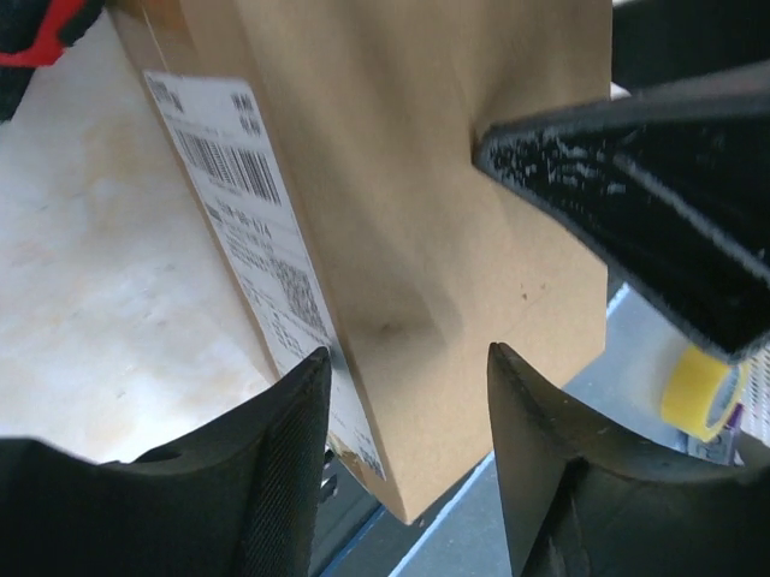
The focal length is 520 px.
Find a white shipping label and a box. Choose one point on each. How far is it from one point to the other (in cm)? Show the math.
White shipping label: pixel (207, 107), depth ≈ 12.8 cm
Box: pixel (327, 99), depth ≈ 11.1 cm
Offset in the image plane ≈ 3.3 cm
Depth offset = 12.8 − 11.1 = 1.7 cm
Distance = √(offset in the image plane² + depth offset²) = √(3.3² + 1.7²) = 3.7 cm
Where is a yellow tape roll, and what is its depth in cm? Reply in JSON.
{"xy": [706, 381], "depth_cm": 53.9}
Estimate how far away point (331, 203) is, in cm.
12.0
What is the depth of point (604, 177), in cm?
12.1
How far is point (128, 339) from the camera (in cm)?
19.3
